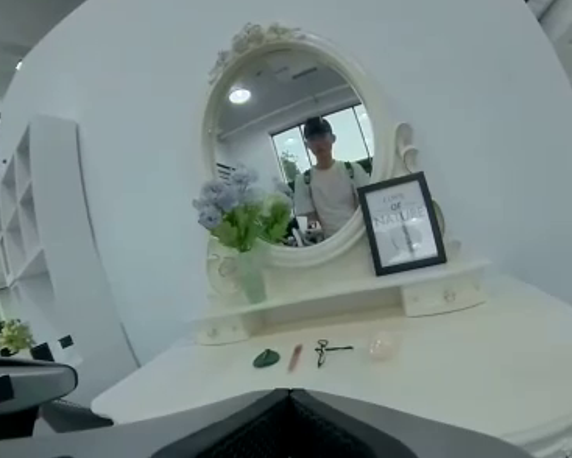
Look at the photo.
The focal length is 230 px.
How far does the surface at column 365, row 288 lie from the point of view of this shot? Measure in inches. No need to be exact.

approximately 17 in

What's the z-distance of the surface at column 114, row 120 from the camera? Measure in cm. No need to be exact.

approximately 89 cm

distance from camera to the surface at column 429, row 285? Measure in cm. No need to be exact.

approximately 40 cm

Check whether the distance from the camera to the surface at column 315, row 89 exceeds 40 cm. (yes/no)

yes

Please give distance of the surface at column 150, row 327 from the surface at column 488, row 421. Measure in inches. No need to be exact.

approximately 43 in

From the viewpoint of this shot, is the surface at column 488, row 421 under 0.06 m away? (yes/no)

no

